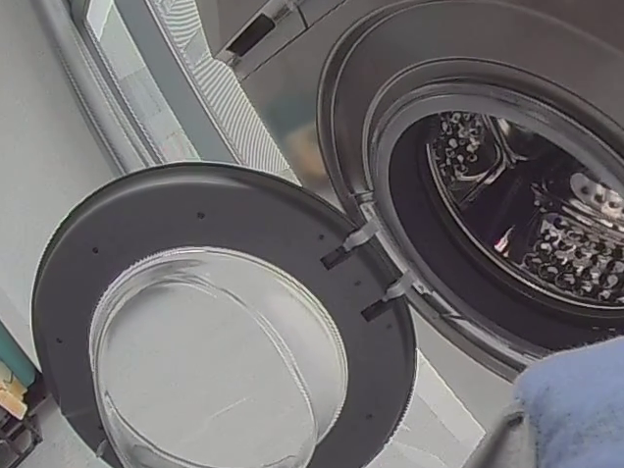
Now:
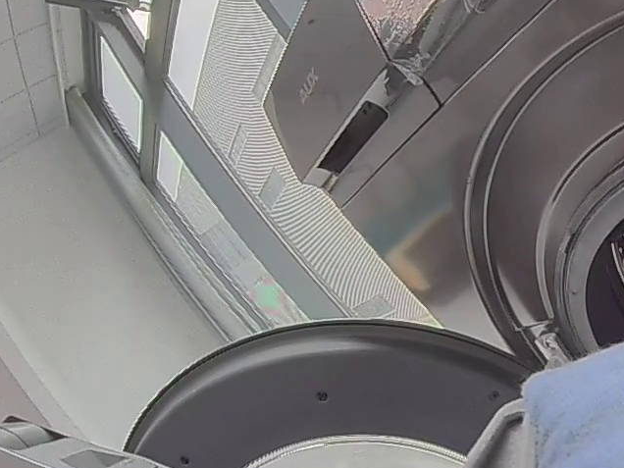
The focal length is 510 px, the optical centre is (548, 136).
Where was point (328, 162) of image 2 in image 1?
[233, 47]
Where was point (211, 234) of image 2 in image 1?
[131, 82]
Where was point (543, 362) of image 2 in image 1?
[364, 223]
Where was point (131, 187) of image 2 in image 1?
[60, 23]
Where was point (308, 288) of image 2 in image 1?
[217, 149]
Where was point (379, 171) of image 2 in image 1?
[266, 62]
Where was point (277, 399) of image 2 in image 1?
[168, 213]
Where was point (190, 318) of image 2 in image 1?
[99, 162]
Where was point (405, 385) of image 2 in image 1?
[259, 217]
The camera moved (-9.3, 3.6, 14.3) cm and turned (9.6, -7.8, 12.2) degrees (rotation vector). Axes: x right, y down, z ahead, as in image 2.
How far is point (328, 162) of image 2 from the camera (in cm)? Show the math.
In image 1: (233, 47)
Lens distortion: too large to triangulate
Depth by eye ≈ 38.7 cm
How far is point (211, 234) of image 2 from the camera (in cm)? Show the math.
In image 1: (131, 82)
Lens distortion: too large to triangulate
Depth by eye ≈ 300.0 cm
